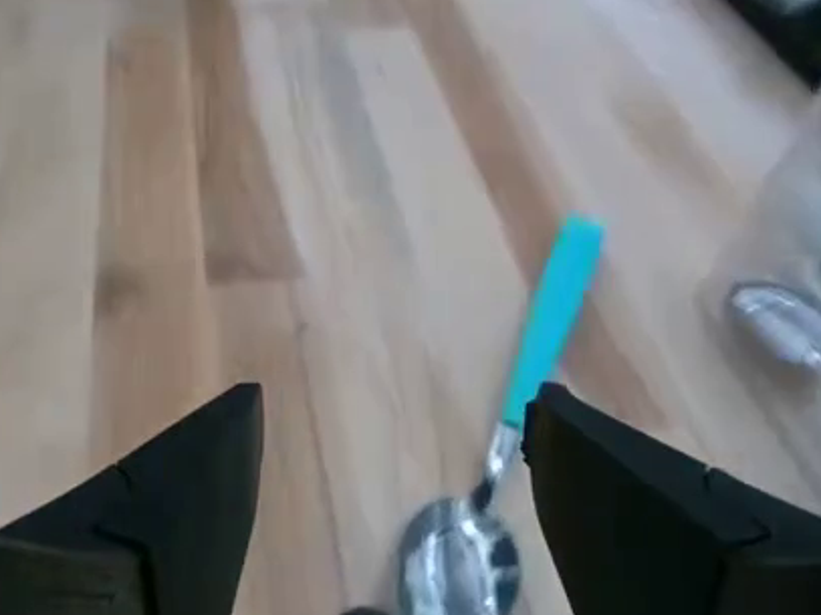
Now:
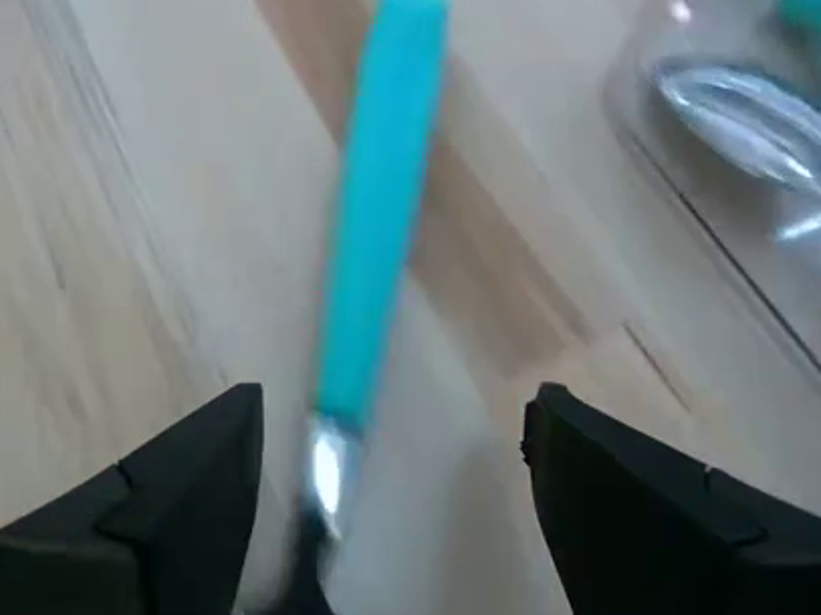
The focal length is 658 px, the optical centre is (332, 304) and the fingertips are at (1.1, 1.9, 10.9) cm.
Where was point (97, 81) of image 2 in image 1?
[409, 243]
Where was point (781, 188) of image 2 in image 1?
[810, 374]
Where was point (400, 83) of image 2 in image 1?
[571, 271]
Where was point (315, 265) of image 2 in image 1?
[509, 356]
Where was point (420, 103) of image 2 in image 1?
[581, 278]
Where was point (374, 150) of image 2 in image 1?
[550, 298]
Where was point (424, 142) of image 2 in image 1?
[581, 300]
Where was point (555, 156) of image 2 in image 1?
[661, 329]
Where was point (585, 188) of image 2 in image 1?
[676, 350]
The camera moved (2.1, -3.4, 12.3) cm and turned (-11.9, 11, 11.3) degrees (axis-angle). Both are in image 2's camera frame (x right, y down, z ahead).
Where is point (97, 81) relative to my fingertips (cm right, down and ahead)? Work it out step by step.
Same point in image 1: (409, 243)
Lens distortion: small
Without the rotation = (409, 243) rotated by (11.9, -11, -11.3) degrees = (255, 99)
Shift in x = 255 - 97 = 158 px
Pixels from centre = 255 - 332 = -77 px
Depth = (focal length · move right - pixels from centre · move ahead) / shift = (658 · 2.1 - (-77) · 12.3) / 158 = (1381.8 - (-947.1)) / 158 = 2328.9 / 158 = 14.7 cm
Right of the camera = (x - centre x) · depth / focal length = (97 - 332) · 14.7 / 658 = -5.2 cm
Down from the camera = (y - centre y) · depth / focal length = (81 - 304) · 14.7 / 658 = -5.0 cm
From the fingertips = (right, down, depth) - fingertips = (-5.2, -5.0, 14.7) - (1.1, 1.9, 10.9) = (-6.3, -6.9, 3.8) cm
Is that point where the fingertips would close? no
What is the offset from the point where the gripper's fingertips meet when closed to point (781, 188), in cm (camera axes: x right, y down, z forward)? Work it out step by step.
Same point in image 1: (810, 374)
Lens distortion: small
Without the rotation = (810, 374) rotated by (11.9, -11, -11.3) degrees = (635, 163)
Shift in x = 635 - 781 = -146 px
Pixels from centre = 635 - 332 = 303 px
Depth = (focal length · move right - pixels from centre · move ahead) / shift = (658 · 2.1 - 303 · 12.3) / (-146) = (1381.8 - 3726.9) / (-146) = -2345.1 / (-146) = 16.1 cm
Right of the camera = (x - centre x) · depth / focal length = (781 - 332) · 16.1 / 658 = 11.0 cm
Down from the camera = (y - centre y) · depth / focal length = (188 - 304) · 16.1 / 658 = -2.8 cm
From the fingertips = (right, down, depth) - fingertips = (11.0, -2.8, 16.1) - (1.1, 1.9, 10.9) = (9.9, -4.7, 5.2) cm
Is that point where the fingertips would close? no
